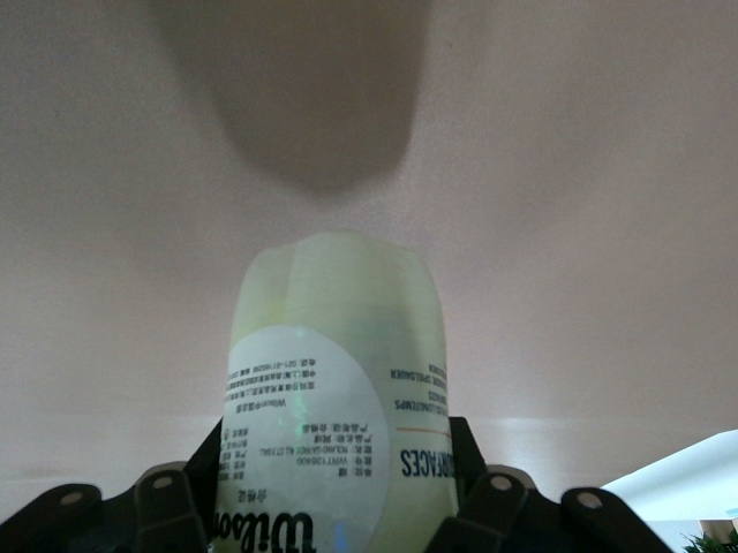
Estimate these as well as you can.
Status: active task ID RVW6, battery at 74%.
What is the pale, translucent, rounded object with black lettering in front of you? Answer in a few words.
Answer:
A Wilson tennis ball can
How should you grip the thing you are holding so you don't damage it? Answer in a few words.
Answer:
Gently, without crushing its plastic sides
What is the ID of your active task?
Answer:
Your active task ID is RVW6.
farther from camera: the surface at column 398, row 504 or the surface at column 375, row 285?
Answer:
the surface at column 375, row 285
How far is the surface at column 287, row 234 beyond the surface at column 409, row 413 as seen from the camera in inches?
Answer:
by 3.9 inches
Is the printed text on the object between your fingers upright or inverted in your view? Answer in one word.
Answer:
Inverted
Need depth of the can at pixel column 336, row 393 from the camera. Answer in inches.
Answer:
Depth: 4.5 inches.
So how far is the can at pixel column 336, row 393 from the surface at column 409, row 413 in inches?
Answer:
Around 0.8 inches.
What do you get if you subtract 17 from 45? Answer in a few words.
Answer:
You get 28
